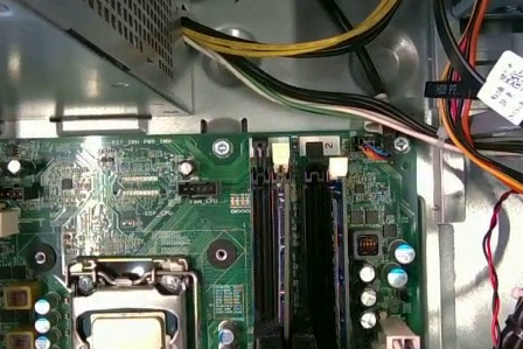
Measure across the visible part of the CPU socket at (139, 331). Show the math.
Physical size ≈ 5.0 cm
Edge pixels: (73, 335), (199, 329)
Apparent size = √((199 - 73)² + (335 - 329)²) = 126 px
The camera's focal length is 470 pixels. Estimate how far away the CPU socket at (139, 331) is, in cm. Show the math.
Depth = focal length × physical size / apparent size = 470 × 5.0 / 126 = 18.7 cm
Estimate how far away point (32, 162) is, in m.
0.191
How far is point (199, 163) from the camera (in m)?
0.190
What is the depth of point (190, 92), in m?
0.194
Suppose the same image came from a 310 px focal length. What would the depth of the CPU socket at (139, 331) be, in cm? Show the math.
Depth = focal length × physical size / apparent size = 310 × 5.0 / 126 = 12.3 cm
